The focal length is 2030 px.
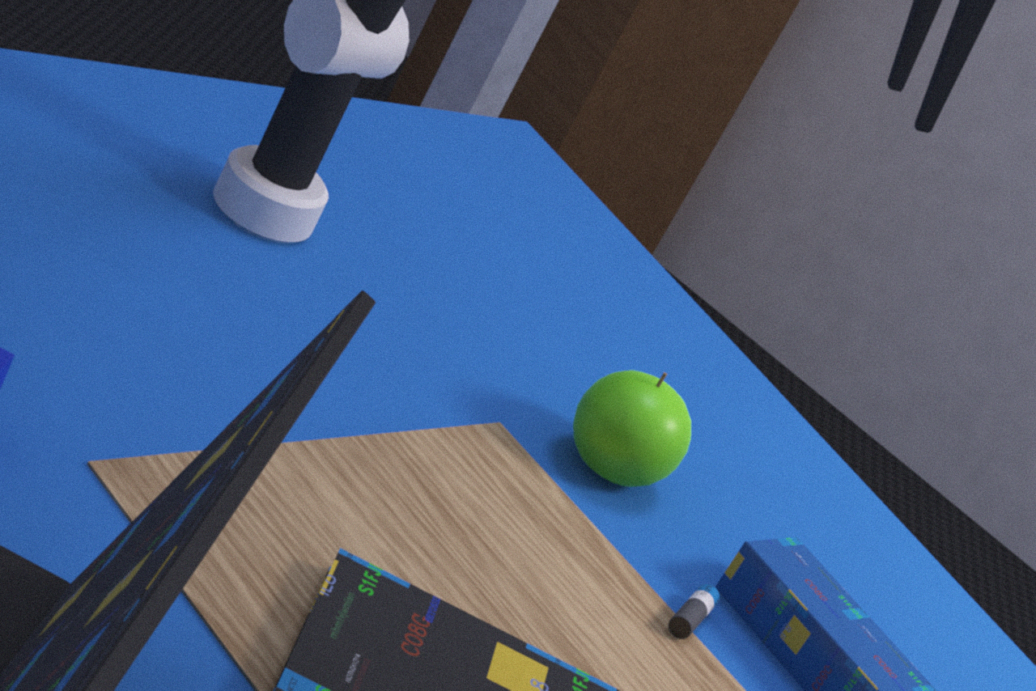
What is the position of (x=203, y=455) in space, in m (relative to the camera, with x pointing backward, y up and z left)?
(-0.871, -0.047, 0.135)

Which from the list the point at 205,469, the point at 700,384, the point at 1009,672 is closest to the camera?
the point at 205,469

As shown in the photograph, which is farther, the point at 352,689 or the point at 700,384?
the point at 700,384

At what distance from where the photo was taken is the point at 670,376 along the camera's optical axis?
1439 millimetres

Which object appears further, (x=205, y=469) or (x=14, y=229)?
(x=14, y=229)

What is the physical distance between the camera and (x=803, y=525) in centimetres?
134.7

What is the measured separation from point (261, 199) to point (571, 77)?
7.376 feet

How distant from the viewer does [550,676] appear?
105.0cm

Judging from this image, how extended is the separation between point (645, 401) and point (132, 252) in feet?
1.07

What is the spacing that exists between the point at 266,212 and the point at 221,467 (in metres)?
0.58

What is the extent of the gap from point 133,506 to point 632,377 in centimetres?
35.6

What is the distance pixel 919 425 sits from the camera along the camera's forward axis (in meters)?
3.73

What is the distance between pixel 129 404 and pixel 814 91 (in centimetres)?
280.4

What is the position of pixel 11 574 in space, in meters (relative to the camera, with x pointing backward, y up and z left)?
(-0.930, -0.105, 0.232)

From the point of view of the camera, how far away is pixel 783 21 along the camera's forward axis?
363.4 cm

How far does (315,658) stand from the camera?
97.4 centimetres

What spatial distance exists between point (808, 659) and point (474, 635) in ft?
0.76

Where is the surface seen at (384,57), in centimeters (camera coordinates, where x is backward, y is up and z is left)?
(-128.8, 18.2, 8.4)

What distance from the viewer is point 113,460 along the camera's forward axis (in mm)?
1054

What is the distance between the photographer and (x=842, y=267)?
12.389 feet

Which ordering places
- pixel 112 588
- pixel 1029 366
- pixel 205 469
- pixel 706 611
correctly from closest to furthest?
pixel 112 588, pixel 205 469, pixel 706 611, pixel 1029 366

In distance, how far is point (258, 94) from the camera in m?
1.51

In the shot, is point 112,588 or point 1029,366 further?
point 1029,366
